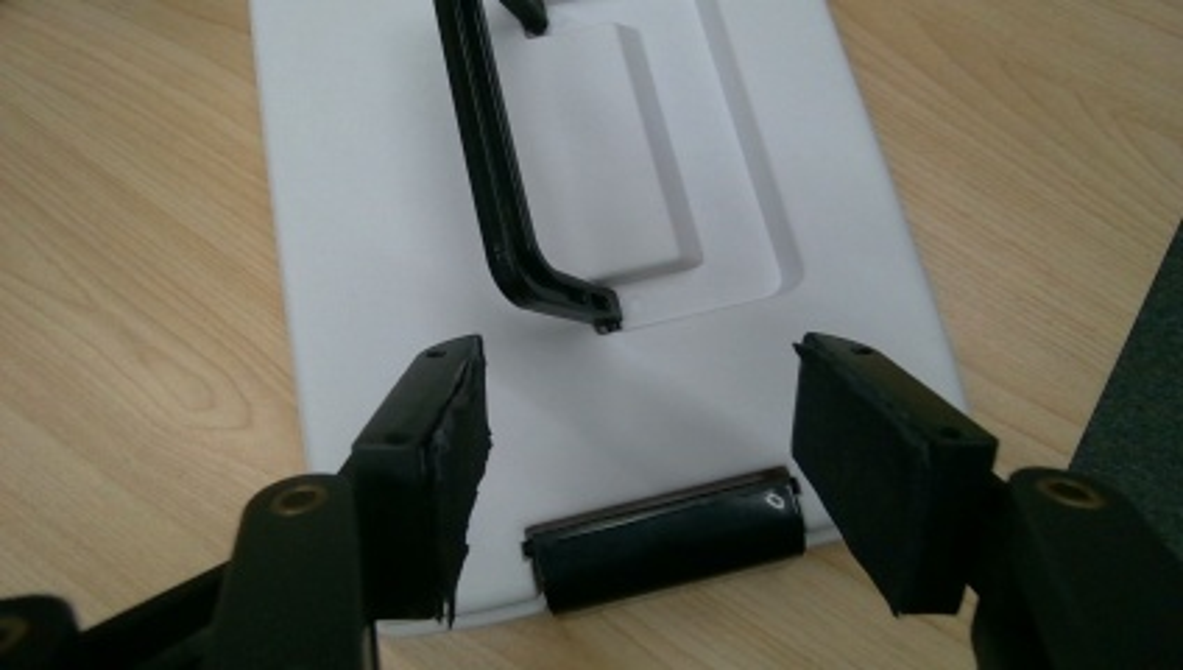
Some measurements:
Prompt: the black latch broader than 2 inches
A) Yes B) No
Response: B

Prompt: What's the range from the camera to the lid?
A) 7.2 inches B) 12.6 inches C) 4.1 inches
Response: A

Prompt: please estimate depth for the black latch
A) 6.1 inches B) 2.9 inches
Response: A

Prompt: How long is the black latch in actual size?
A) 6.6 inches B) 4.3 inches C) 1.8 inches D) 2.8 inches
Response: D

